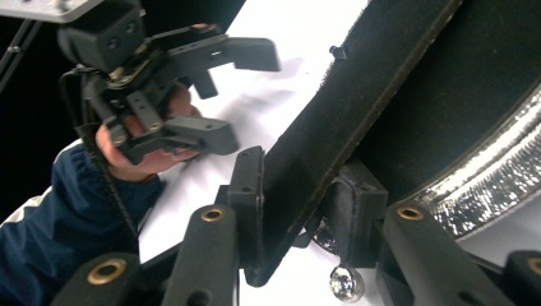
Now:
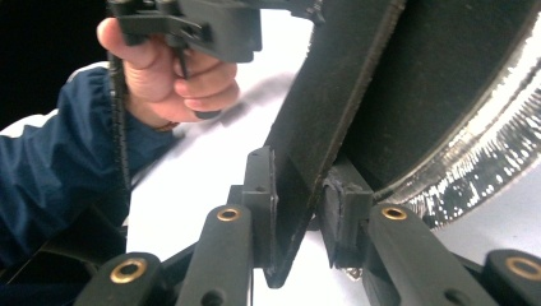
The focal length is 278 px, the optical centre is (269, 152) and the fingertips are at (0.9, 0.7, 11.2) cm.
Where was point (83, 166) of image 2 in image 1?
[84, 231]
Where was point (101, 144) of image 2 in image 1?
[97, 209]
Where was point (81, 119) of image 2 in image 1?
[73, 192]
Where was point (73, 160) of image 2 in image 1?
[74, 228]
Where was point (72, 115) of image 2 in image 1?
[64, 190]
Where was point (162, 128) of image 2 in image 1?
[147, 177]
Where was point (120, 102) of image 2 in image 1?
[103, 167]
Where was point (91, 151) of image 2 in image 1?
[89, 216]
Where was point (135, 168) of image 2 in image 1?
[136, 218]
